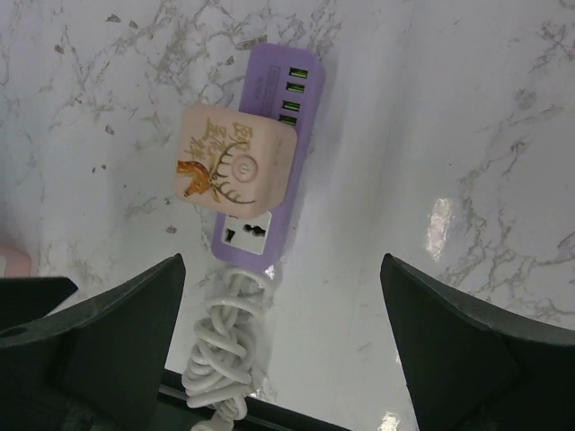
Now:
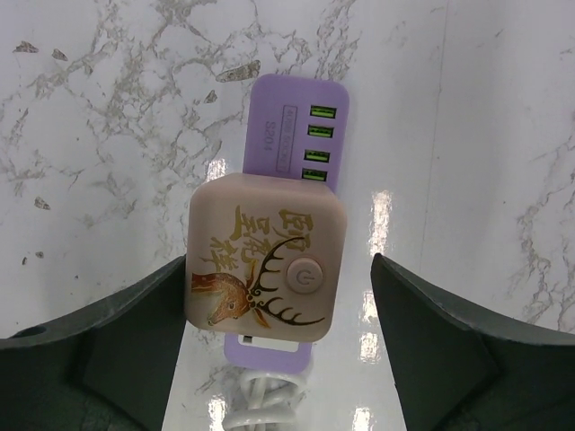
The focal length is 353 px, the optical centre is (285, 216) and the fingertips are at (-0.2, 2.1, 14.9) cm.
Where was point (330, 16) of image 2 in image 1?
[322, 3]
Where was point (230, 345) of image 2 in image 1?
[216, 243]
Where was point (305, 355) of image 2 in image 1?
[268, 257]
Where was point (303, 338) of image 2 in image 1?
[241, 213]
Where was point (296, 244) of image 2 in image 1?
[241, 146]
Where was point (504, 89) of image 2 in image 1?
[457, 69]
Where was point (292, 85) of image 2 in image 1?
[279, 51]
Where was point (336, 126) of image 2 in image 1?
[306, 84]
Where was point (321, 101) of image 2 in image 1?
[297, 64]
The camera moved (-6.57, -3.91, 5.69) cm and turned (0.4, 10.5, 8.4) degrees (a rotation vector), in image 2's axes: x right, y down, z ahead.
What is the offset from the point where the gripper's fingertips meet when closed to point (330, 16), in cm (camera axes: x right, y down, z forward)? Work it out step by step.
Same point in image 1: (322, 3)
Lens distortion: small
Corrected for the turn = (322, 3) rotated by (-0.4, -10.5, -8.4) degrees = (226, 7)
Shift in x = 226 − 330 = -104 px
Pixels from centre = 226 − 285 = -59 px
Depth = (focal length × move right − pixels from centre × move ahead) / shift = (353 × (-6.57) − (-59) × 5.69) / (-104) = (-2319.21 − (-335.71)) / (-104) = -1983.5 / (-104) = 19.1 cm
Right of the camera = (x − centre x) × depth / focal length = (330 − 285) × 19.1 / 353 = 2.4 cm
Down from the camera = (y − centre y) × depth / focal length = (16 − 216) × 19.1 / 353 = -10.8 cm
From the fingertips = (right, down, depth) − fingertips = (2.4, -10.8, 19.1) − (-0.2, 2.1, 14.9) = (2.6, -12.9, 4.2) cm
Between the fingers? no
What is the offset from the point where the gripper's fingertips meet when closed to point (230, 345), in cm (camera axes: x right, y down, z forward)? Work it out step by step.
Same point in image 1: (216, 243)
Lens distortion: small
Corrected for the turn = (216, 243) rotated by (-0.4, -10.5, -8.4) degrees = (151, 262)
Shift in y = 262 − 345 = -83 px
Pixels from centre = 262 − 216 = 46 px
Depth = (focal length × move down − pixels from centre × move ahead) / shift = (353 × (-3.91) − 46 × 5.69) / (-83) = (-1380.23 − 261.74) / (-83) = -1641.97 / (-83) = 19.8 cm
Right of the camera = (x − centre x) × depth / focal length = (230 − 285) × 19.8 / 353 = -3.1 cm
Down from the camera = (y − centre y) × depth / focal length = (345 − 216) × 19.8 / 353 = 7.2 cm
From the fingertips = (right, down, depth) − fingertips = (-3.1, 7.2, 19.8) − (-0.2, 2.1, 14.9) = (-2.9, 5.1, 4.9) cm
Between the fingers? no
